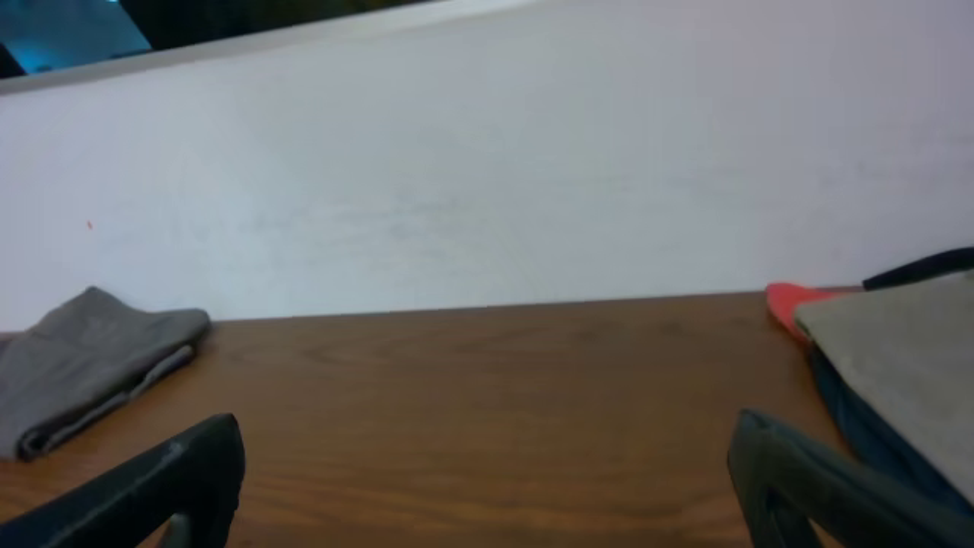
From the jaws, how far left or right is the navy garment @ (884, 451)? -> 27.2 centimeters right
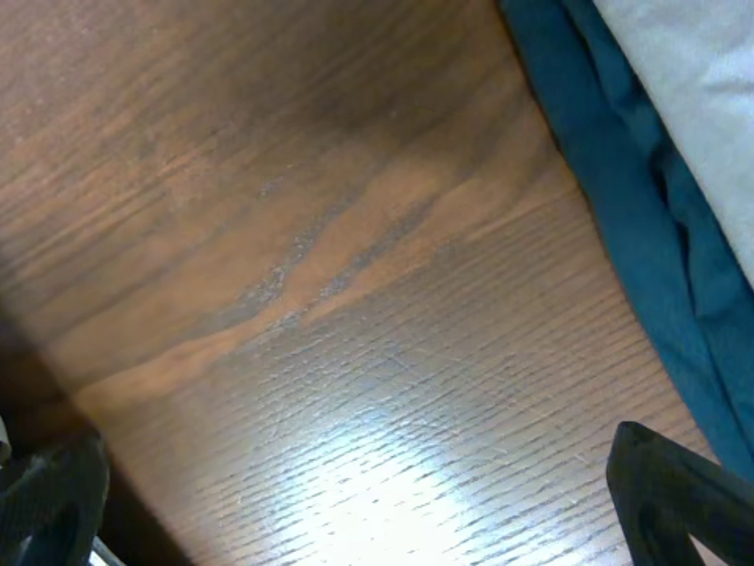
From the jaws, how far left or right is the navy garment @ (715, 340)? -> 13.7 centimeters right
